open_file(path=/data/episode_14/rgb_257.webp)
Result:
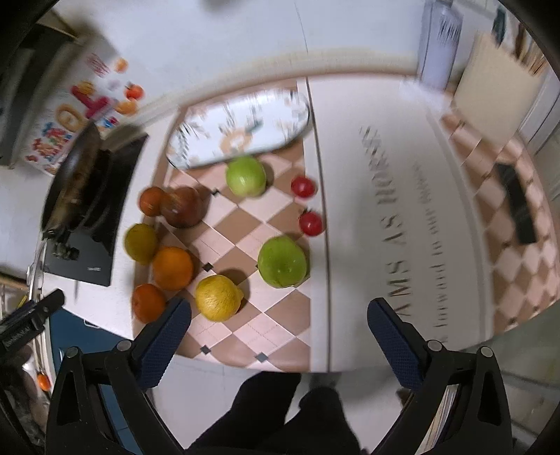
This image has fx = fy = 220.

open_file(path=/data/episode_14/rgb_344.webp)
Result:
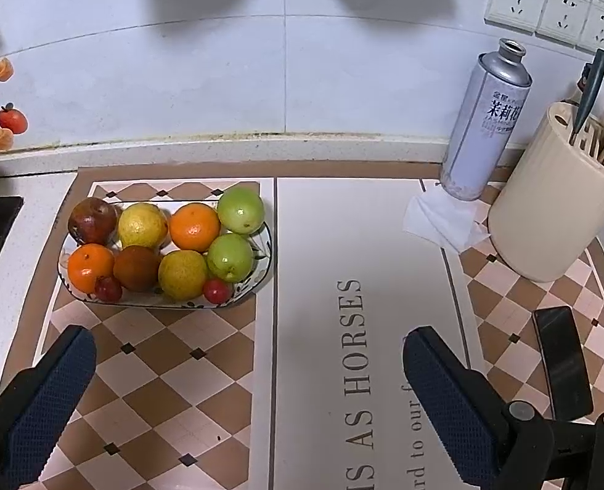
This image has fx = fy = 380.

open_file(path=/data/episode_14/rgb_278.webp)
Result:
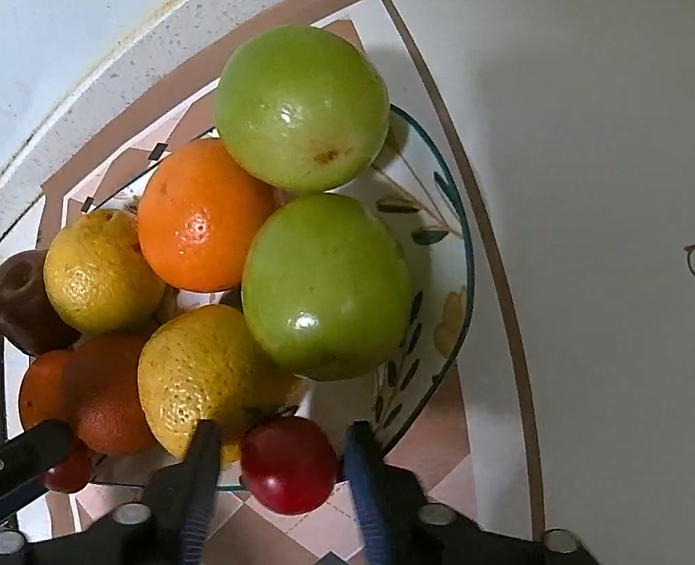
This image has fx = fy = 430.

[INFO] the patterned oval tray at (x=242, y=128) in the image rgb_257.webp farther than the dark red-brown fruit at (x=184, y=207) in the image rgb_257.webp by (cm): 6
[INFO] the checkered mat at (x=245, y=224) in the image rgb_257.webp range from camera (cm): 30
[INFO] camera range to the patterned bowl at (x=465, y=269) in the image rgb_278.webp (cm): 12
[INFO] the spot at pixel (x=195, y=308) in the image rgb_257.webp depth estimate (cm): 28
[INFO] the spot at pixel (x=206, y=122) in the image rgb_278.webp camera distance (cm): 23
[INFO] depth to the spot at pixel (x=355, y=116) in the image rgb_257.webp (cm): 31
